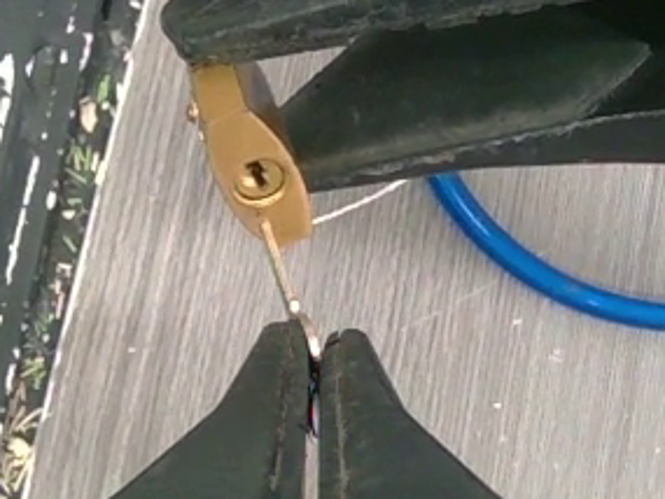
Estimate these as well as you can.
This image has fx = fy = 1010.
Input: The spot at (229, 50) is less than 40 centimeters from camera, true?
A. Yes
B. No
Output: A
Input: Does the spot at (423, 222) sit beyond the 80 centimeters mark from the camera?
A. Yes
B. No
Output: B
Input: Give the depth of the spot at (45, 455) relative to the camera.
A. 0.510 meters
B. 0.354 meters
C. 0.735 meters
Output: B
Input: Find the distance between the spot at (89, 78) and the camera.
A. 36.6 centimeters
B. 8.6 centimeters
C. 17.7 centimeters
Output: A
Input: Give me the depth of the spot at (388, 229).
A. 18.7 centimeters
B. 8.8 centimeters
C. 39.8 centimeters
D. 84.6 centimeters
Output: C
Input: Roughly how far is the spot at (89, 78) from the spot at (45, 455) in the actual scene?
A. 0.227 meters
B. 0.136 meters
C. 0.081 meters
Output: B
